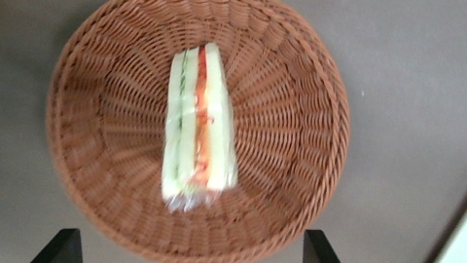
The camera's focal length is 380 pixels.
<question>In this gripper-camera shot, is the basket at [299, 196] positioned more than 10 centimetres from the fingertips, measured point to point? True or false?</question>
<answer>true</answer>
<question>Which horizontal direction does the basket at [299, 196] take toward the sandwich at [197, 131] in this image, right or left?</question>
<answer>left</answer>
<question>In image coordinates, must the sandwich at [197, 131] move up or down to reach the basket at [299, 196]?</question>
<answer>down</answer>
